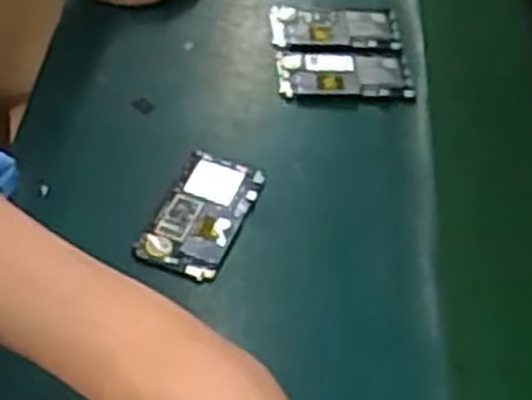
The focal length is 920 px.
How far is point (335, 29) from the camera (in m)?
0.902
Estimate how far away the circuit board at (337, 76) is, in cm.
85.7
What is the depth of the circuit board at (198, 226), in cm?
72.6
